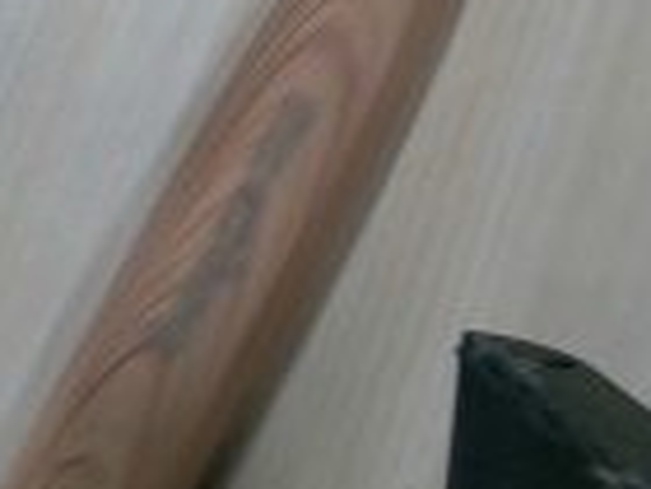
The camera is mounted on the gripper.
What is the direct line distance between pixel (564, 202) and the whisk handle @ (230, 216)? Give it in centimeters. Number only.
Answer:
5
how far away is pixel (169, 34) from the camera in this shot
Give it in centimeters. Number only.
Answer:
16
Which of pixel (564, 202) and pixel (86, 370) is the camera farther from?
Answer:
pixel (564, 202)
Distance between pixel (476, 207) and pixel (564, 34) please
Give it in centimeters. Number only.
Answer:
3
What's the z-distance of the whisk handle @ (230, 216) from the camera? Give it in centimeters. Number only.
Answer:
14
